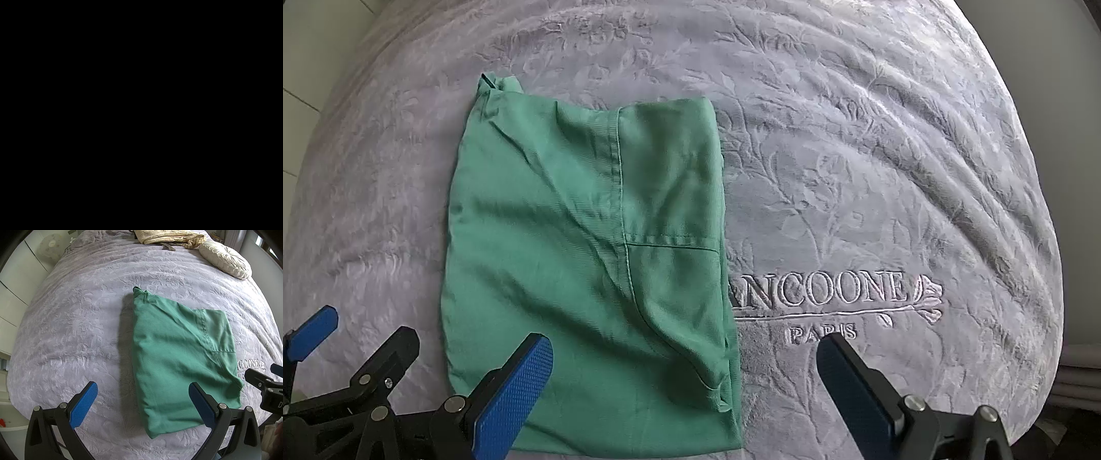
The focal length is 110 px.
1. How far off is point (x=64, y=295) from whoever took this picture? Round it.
36 cm.
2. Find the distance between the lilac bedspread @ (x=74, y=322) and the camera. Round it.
31 cm.
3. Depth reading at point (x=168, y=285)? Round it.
33 cm.
